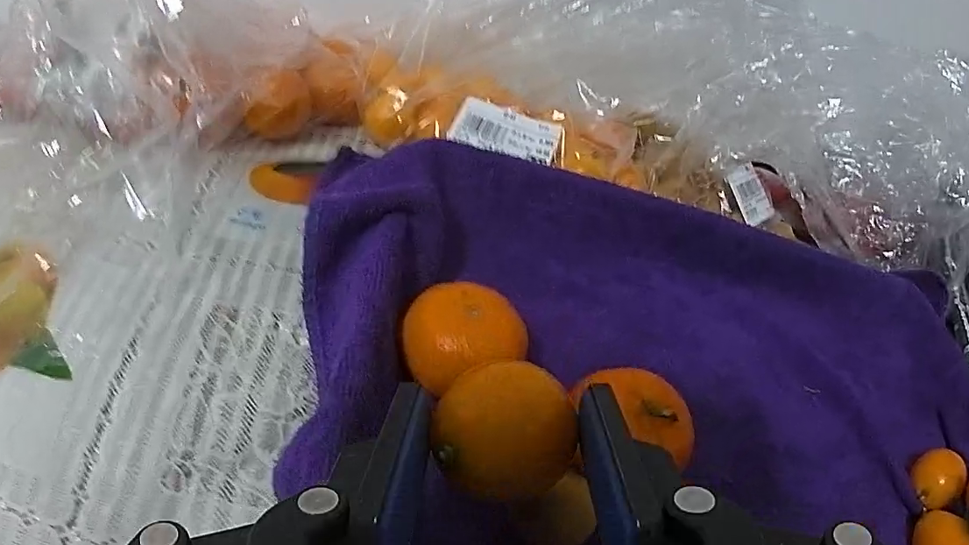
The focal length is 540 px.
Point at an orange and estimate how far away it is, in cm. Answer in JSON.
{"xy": [461, 327], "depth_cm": 15.9}
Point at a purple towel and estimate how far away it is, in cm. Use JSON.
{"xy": [816, 371], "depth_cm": 23.3}
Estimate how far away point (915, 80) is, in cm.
24.8
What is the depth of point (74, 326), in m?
0.143
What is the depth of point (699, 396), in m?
0.202
